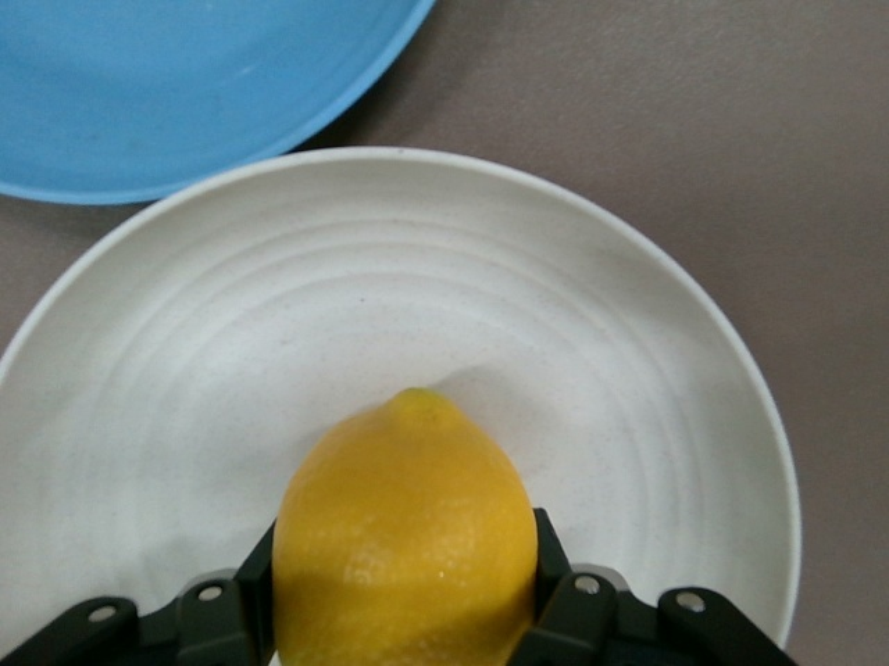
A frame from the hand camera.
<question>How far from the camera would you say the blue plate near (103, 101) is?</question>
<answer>Around 142 millimeters</answer>
